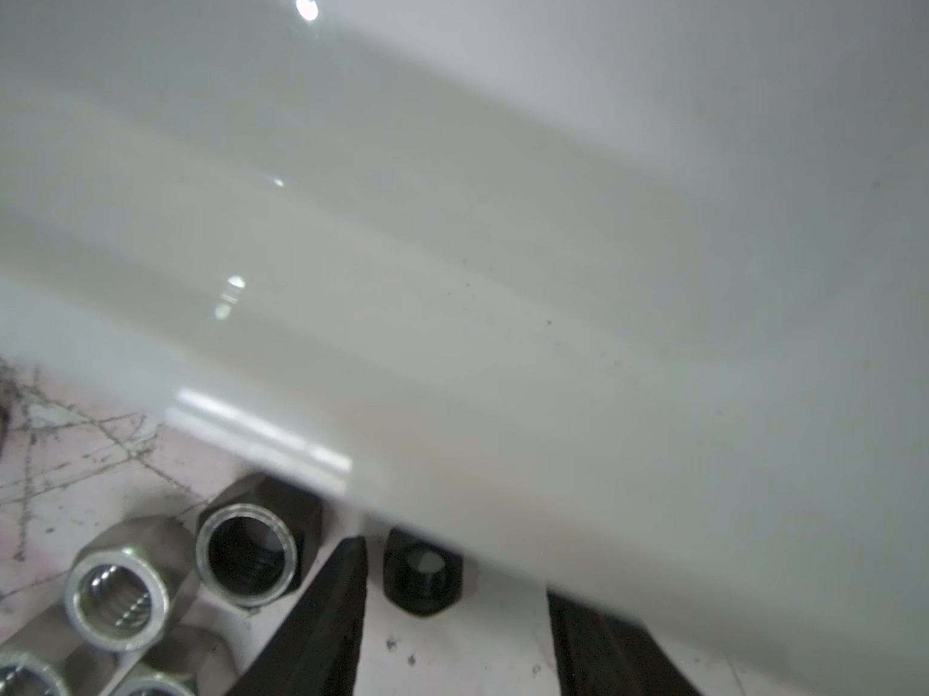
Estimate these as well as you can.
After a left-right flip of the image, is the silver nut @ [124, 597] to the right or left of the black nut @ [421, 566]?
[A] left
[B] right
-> [B] right
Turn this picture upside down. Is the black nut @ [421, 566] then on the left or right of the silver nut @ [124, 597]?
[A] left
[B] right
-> [A] left
